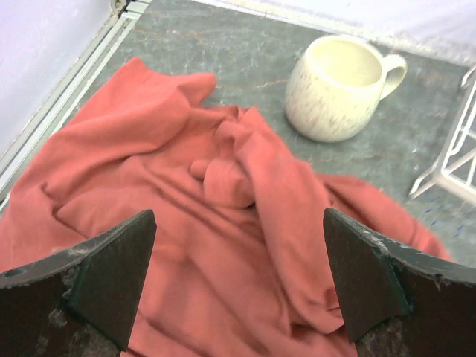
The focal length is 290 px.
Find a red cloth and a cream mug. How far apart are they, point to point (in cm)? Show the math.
Red cloth: at (239, 285), depth ≈ 20.3 cm
Cream mug: at (320, 100), depth ≈ 27.2 cm
Gap across the image ≈ 16.6 cm
Depth gap = 27.2 − 20.3 = 6.9 cm
Distance = √(gap across the image² + depth gap²) = √(16.6² + 6.9²) = 18.0 cm
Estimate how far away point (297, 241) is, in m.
0.203
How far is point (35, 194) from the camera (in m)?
0.243
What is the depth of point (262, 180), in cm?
21.5
